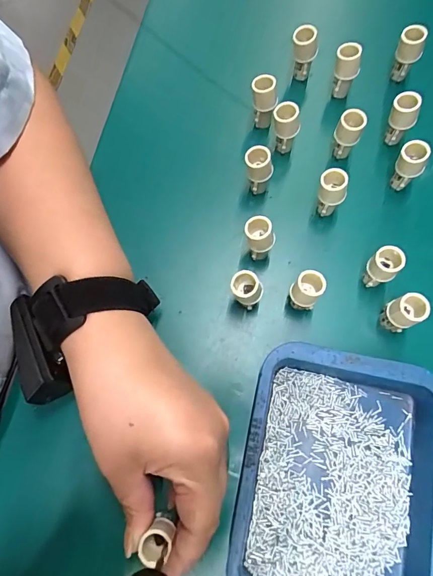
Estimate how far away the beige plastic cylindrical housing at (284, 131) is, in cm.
29.8
